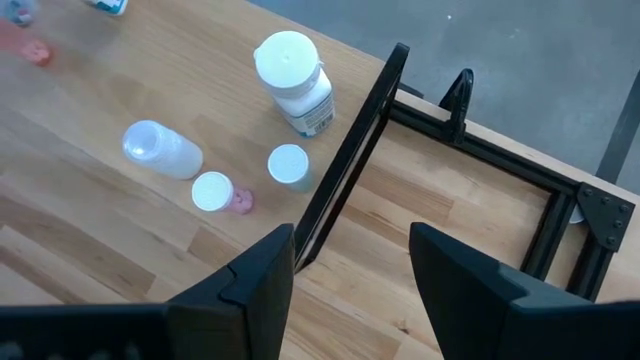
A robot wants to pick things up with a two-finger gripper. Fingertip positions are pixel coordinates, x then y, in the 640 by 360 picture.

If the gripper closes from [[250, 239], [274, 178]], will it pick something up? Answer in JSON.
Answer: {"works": false, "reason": "slips"}

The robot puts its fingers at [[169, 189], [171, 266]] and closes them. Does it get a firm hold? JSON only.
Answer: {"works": false, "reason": "misses"}

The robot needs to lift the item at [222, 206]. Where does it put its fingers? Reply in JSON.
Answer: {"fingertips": [[217, 227], [239, 166]]}

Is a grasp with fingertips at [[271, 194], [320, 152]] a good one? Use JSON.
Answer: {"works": true}

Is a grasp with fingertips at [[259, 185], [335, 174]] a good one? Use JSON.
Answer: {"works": true}

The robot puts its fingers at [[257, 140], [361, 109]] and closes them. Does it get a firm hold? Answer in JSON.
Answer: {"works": false, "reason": "slips"}

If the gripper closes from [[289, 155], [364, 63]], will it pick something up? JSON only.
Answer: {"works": false, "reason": "slips"}

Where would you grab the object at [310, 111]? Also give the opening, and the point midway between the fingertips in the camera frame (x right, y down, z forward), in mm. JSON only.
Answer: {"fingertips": [[253, 101], [340, 69]], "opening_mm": 65, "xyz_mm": [-21, -67, 228]}

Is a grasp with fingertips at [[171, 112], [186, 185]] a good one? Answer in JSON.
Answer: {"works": true}

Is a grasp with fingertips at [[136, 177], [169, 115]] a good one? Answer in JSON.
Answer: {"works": true}

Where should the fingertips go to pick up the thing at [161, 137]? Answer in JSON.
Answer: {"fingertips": [[151, 183], [184, 121]]}

